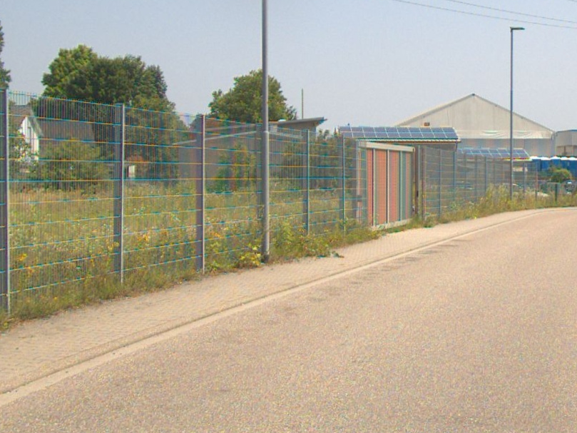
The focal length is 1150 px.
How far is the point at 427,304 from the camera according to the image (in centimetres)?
1318

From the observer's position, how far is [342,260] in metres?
18.8

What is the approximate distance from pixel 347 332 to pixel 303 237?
8.86 m

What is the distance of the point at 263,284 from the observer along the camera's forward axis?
14.9 metres

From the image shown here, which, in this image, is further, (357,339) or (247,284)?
(247,284)

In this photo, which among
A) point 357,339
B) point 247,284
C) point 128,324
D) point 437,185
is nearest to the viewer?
point 357,339

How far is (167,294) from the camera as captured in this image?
537 inches

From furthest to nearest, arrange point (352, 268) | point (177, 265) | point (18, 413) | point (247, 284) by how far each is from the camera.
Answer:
1. point (352, 268)
2. point (177, 265)
3. point (247, 284)
4. point (18, 413)

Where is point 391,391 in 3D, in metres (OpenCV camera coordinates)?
(0.72, 1.17, 8.09)

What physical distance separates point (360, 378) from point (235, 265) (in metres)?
8.42

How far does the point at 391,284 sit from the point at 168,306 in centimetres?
383

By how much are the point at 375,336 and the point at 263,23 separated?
8.29 metres

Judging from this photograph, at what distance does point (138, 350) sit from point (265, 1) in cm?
906

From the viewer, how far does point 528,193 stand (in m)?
53.4

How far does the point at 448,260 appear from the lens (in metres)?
19.5

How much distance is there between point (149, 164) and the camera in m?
14.3

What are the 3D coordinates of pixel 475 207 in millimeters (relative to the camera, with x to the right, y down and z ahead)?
(6297, -282, 38608)

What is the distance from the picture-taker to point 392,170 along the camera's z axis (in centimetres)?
2887

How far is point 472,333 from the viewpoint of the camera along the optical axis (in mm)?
10873

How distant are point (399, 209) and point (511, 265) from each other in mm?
10925

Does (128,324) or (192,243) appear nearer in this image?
(128,324)

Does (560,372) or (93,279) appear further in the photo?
(93,279)

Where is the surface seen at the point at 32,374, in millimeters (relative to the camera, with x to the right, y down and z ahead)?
(-1812, 1074, 8652)
